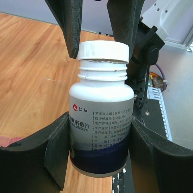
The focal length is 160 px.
Lengthwise, the white pill bottle at 100,120 comes in at around 9.5 centimetres.
A gripper closing on the white pill bottle at 100,120 needs an opening of about 4.6 centimetres.
Measured along its longest side, the ribbed white screw cap at 103,50 is about 3.4 centimetres.
A grasp on the ribbed white screw cap at 103,50 requires a jaw opening of about 1.2 centimetres.
Relative to the camera, the ribbed white screw cap at 103,50 sits at a depth of 9.9 centimetres.
